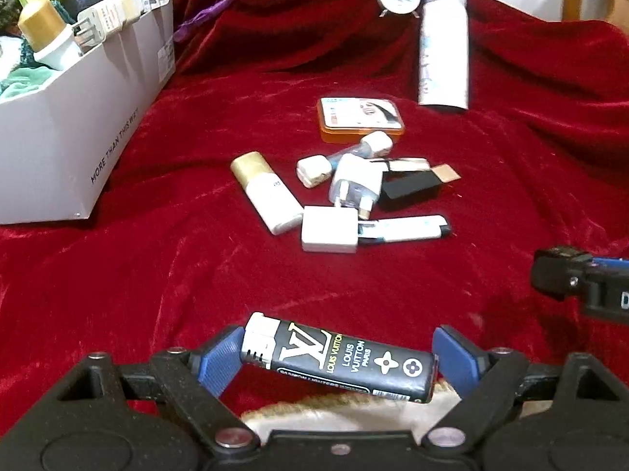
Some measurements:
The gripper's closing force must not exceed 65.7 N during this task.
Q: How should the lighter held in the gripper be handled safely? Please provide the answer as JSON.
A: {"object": "lighter", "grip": "hold gently by the sides of the body", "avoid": ["crushing the body", "pressing the ignition", "exposing it to heat"]}
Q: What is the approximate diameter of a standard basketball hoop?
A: A standard basketball hoop has an inner diameter of about 46 centimetres (18 inches).
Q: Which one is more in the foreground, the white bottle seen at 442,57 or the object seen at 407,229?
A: object seen at 407,229
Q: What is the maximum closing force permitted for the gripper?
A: 65.7 N
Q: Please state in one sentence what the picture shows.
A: A robotic gripper holds a black patterned lighter above a red cloth on which several small items are gathered, with an open box of items at the upper left.
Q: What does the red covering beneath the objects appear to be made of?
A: Velvet-like fabric
